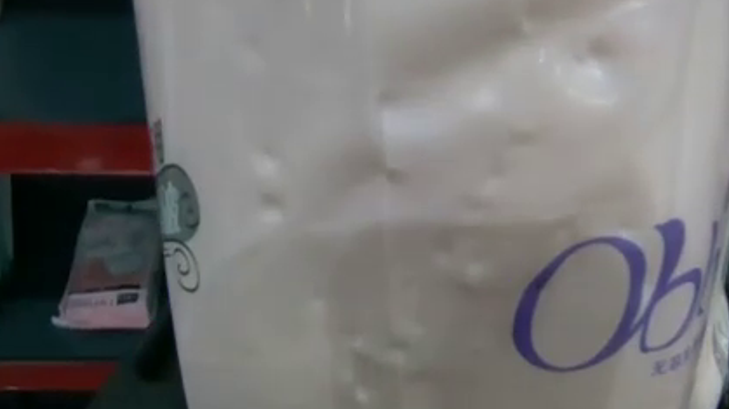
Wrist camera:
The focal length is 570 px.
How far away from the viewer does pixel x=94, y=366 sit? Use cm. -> ~76.3 cm
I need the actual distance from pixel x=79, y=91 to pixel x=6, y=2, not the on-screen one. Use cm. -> ~16.4 cm
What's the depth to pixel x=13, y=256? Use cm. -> ~84.8 cm
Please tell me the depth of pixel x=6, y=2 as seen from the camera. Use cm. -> ~54.9 cm
